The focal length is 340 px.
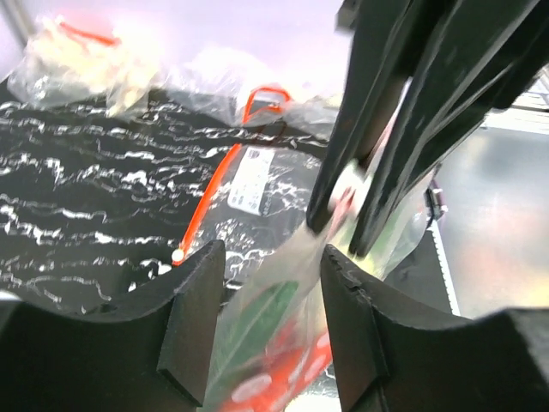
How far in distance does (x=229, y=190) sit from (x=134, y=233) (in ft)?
0.541

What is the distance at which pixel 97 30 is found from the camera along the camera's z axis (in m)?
0.707

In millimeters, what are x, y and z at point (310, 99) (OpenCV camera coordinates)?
(63, -197, 598)

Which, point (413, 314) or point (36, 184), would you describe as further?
point (36, 184)

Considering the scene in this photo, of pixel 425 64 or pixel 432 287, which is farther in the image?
pixel 432 287

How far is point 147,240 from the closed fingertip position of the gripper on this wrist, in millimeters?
401

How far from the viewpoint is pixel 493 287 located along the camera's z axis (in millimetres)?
504

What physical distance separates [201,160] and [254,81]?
7.53 inches

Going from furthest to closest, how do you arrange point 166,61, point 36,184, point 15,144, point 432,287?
point 166,61 → point 15,144 → point 36,184 → point 432,287

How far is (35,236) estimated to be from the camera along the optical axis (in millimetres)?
487

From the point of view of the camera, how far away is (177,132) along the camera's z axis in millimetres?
649

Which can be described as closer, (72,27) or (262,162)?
(262,162)

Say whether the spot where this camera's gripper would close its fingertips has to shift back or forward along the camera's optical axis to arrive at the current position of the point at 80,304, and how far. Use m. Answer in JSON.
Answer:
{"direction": "forward", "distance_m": 0.285}

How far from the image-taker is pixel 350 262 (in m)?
0.116

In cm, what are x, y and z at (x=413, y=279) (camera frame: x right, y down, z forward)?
(20.6, 10.6, 50.0)

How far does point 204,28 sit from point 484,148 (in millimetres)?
639

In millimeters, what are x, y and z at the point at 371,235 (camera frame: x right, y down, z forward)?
(29, 8, 103)

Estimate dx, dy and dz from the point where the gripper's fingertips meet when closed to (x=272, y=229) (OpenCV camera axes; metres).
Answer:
(-0.003, 0.013, 0.380)

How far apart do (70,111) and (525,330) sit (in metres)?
0.787

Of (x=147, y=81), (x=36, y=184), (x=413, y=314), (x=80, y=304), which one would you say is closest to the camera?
(x=413, y=314)

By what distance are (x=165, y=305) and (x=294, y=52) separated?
0.721 m

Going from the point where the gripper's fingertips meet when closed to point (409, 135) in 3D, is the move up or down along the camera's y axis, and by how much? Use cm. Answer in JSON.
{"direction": "up", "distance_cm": 3.9}

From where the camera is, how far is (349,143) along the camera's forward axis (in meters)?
0.098

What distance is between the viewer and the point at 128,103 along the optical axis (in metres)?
0.632

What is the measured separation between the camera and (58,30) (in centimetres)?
68.9

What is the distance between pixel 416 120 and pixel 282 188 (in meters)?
0.499

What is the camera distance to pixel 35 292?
43.8cm
